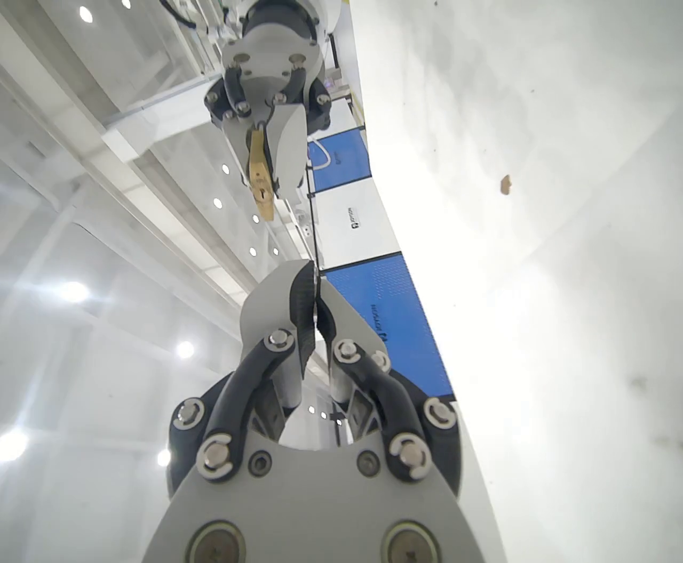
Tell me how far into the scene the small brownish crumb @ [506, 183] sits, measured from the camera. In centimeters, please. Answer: 16.7cm
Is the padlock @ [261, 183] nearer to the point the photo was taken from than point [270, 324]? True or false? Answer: false
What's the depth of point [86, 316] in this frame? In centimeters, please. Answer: 304.8cm
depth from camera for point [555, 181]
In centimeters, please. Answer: 12.6cm
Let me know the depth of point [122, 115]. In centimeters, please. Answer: 325.0cm
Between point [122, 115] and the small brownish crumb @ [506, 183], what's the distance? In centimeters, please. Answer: 475.3cm
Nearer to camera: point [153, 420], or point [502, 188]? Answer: point [502, 188]
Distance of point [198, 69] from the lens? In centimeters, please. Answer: 471.0cm
